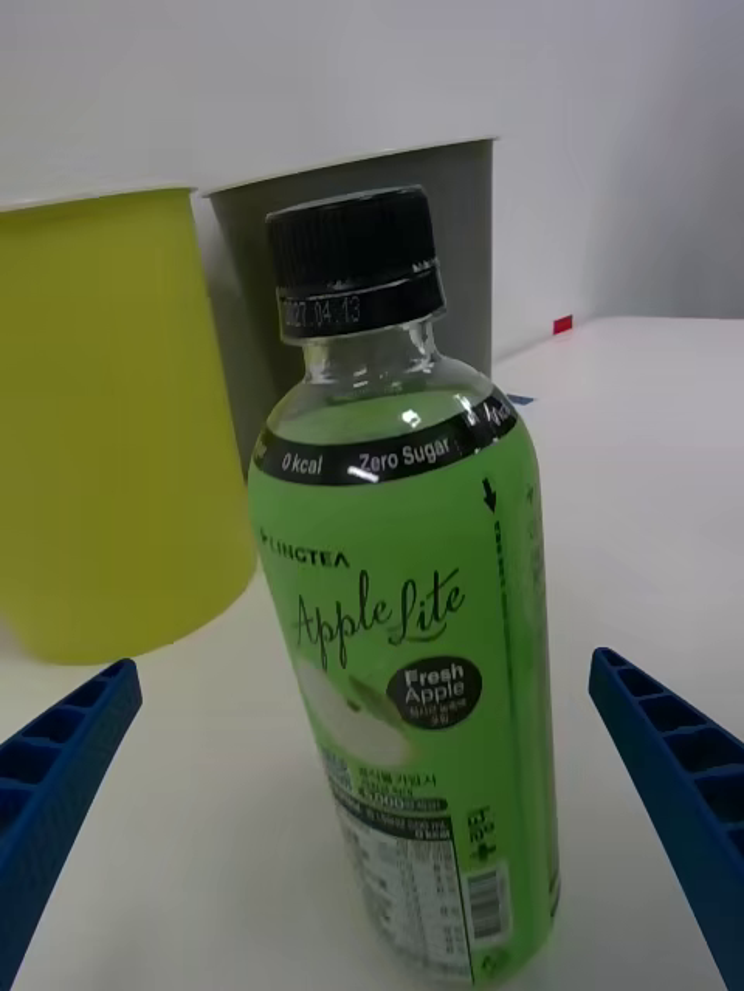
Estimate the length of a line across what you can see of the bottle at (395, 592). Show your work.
Real span ≈ 5.7 cm
Edge pixels: (273, 603), (544, 579)
Apparent span = sqrt((544 - 273)^2 + (603 - 579)^2) = 272 px
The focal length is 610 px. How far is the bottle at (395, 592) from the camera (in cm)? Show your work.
Depth = focal length * real span / apparent span = 610 * 5.7 / 272 = 12.8 cm
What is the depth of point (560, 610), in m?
0.315
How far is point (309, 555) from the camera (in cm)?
11.2
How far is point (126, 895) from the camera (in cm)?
21.6
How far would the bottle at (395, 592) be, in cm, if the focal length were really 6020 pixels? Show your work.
Depth = focal length * real span / apparent span = 6020 * 5.7 / 272 = 126.2 cm
